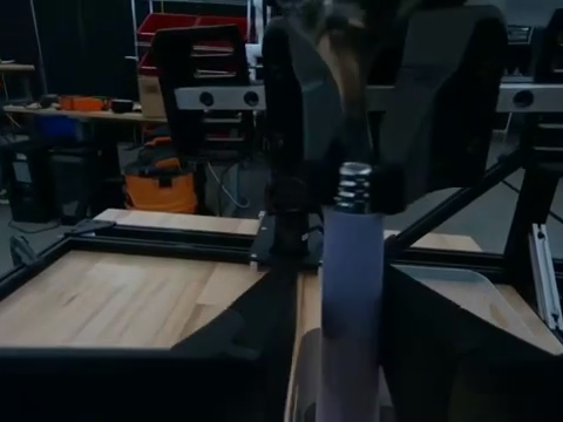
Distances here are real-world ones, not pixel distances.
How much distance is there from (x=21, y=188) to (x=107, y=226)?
2567 millimetres

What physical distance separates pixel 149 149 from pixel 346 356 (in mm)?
2803

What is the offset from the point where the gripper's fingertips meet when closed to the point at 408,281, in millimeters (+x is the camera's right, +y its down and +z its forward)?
(13, -3, -22)

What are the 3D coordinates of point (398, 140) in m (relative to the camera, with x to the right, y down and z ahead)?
(0.028, -0.017, 0.091)

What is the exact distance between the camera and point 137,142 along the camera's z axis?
10.080 ft

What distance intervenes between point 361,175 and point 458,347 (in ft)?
0.131

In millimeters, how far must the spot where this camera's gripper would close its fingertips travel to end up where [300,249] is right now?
510

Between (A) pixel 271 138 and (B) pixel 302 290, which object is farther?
(B) pixel 302 290

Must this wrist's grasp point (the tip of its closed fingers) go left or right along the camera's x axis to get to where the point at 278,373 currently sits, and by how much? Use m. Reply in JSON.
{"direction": "left", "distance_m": 0.017}

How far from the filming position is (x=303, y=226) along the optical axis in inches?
24.06

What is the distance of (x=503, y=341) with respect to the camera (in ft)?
0.196

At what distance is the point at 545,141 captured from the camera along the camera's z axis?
0.144 m

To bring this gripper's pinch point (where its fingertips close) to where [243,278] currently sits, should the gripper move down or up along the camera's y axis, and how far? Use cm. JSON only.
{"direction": "down", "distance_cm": 8.3}

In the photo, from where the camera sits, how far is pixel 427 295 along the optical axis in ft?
0.256

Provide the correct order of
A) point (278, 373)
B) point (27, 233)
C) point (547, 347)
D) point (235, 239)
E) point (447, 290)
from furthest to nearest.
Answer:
1. point (27, 233)
2. point (235, 239)
3. point (447, 290)
4. point (547, 347)
5. point (278, 373)

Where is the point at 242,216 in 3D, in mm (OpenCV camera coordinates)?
(-291, 40, 2879)

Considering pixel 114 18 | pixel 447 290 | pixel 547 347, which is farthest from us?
pixel 114 18

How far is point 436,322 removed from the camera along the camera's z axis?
6.7cm

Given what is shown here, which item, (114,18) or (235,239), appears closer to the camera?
(235,239)

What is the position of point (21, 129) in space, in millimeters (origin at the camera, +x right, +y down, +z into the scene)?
(-1989, -625, 3013)

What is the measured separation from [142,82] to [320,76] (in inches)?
108.61

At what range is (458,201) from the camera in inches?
21.83

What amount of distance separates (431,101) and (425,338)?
6.5cm

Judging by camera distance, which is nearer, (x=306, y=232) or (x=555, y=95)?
(x=555, y=95)

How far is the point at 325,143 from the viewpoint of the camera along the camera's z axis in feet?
0.304

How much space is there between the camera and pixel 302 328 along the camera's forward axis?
1.568ft

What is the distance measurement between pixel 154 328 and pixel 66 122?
9.703 feet
